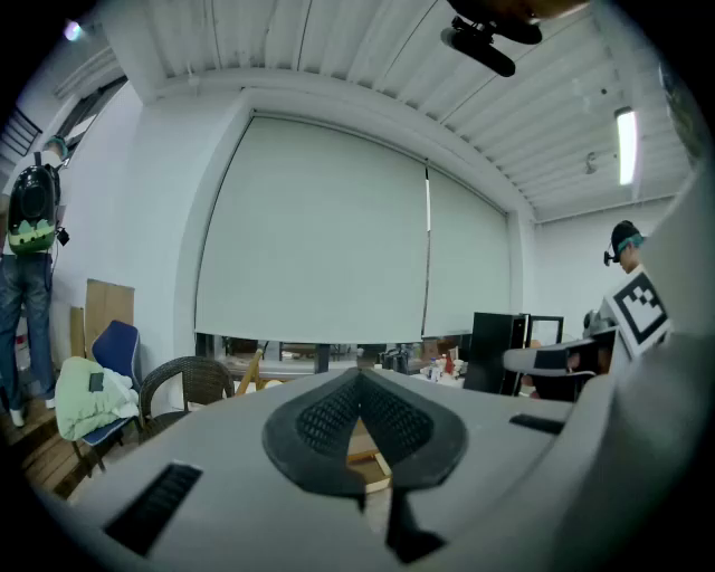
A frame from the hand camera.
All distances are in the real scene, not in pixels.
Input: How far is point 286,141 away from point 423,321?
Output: ~1.97 meters.
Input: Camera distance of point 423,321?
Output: ~1.46 meters.
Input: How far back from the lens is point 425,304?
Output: ~1.46 meters.
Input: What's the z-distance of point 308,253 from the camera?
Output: ~1.14 meters.
